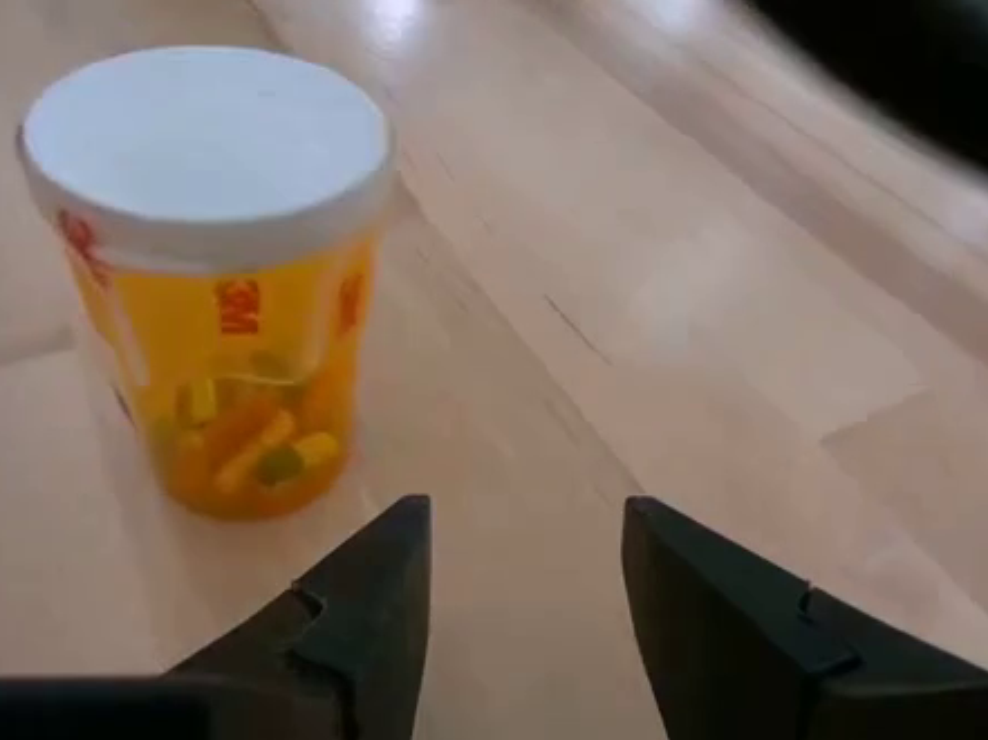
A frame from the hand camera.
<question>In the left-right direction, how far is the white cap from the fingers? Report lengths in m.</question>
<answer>left 0.040</answer>
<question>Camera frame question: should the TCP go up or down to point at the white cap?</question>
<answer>up</answer>
